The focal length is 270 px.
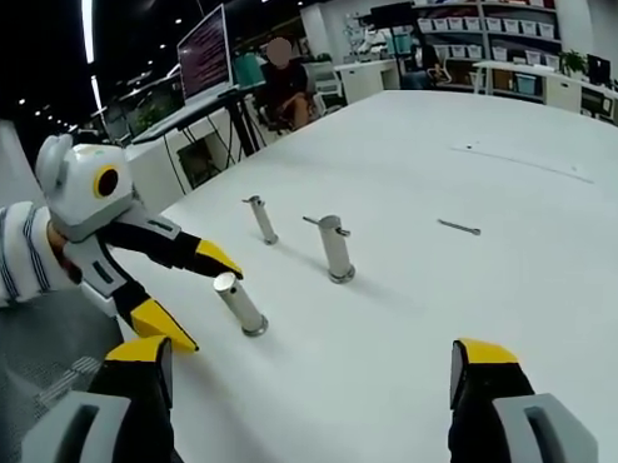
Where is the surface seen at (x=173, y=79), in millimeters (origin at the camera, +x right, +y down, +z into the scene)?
(-2771, -3137, 4294)

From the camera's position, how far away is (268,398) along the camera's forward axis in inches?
6.74

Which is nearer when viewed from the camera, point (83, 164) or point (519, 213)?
point (83, 164)

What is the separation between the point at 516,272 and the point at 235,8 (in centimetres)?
216.3

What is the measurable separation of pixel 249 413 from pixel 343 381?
7.5 centimetres

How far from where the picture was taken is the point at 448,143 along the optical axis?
44.6 cm

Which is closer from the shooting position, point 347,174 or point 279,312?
point 279,312

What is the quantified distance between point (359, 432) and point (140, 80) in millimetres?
6083

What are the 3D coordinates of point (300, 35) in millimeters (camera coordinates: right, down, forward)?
(-138, -4507, 4910)

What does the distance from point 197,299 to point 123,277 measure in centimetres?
12.9

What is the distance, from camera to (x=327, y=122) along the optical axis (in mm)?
739

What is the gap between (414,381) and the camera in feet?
0.512

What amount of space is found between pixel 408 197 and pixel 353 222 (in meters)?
0.087

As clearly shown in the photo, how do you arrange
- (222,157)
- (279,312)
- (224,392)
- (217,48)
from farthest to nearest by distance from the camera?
(222,157) > (217,48) > (279,312) > (224,392)

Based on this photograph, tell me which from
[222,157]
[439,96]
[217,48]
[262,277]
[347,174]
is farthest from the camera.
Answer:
[222,157]

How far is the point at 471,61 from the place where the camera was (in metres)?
3.379

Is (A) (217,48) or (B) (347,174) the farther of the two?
(A) (217,48)

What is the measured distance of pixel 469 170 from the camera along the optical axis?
0.351 meters

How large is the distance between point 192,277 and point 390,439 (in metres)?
0.284

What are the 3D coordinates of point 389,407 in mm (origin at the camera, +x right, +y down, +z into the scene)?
(56, 119, 146)

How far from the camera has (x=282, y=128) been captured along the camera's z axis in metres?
2.275

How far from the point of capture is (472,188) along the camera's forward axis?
316 millimetres

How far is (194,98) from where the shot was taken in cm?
72.2
